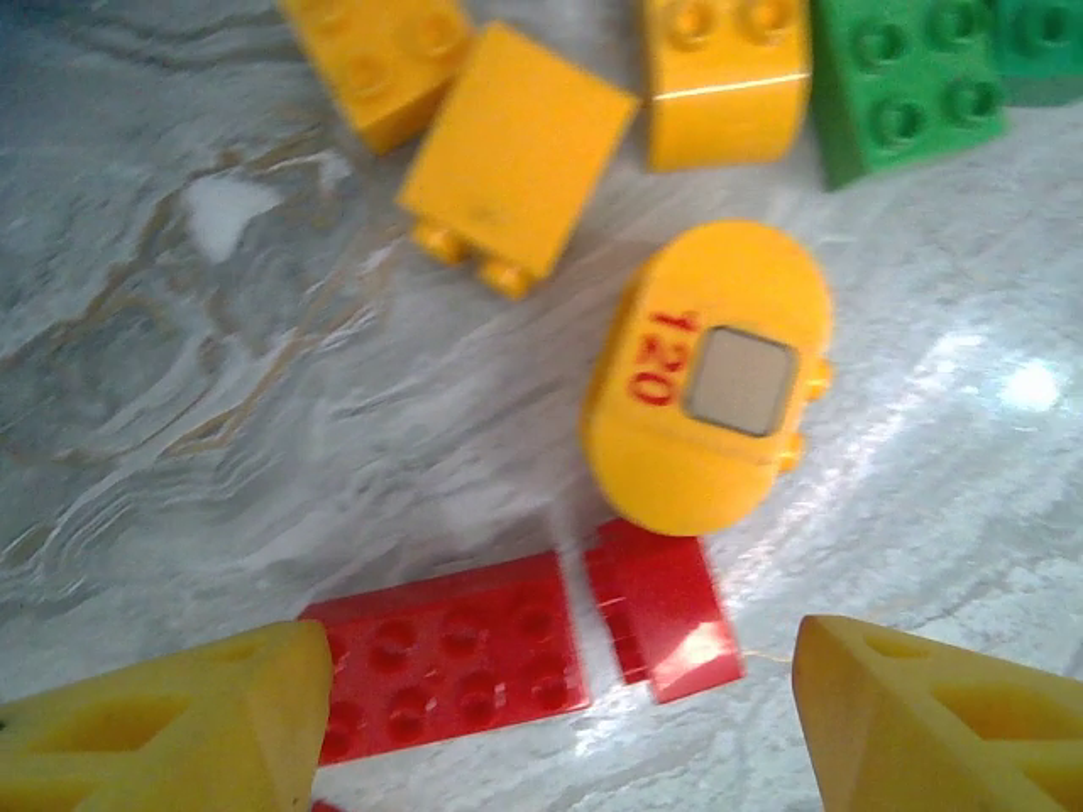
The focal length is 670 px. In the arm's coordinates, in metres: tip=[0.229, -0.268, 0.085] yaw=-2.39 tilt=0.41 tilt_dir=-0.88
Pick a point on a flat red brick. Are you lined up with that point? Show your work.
Flat red brick: at (449, 652)
Where the gripper would land: (552, 541)
Error right in the picture ≈ -0.023 m
Error up in the picture ≈ -0.021 m
Picture right, in the arm's axes = (cos(yaw), sin(yaw)) = (cos(-2.39), sin(-2.39)) = (-0.731, -0.683)
Picture up, in the arm's axes = (-sin(yaw), cos(yaw)) = (0.683, -0.731)
Move = error right × picture right + error up × picture up = -0.023 × (-0.731, -0.683) + (-0.021) × (0.683, -0.731) = (0.002, 0.031) m
New position = tip + move = (0.229, -0.268) + (0.002, 0.031) = (0.231, -0.237) m
Length of the move = √(0.002² + 0.031²) = 0.031 m
Lined up (within 0.02 m)? 0.031 ≥ 0.02, so no
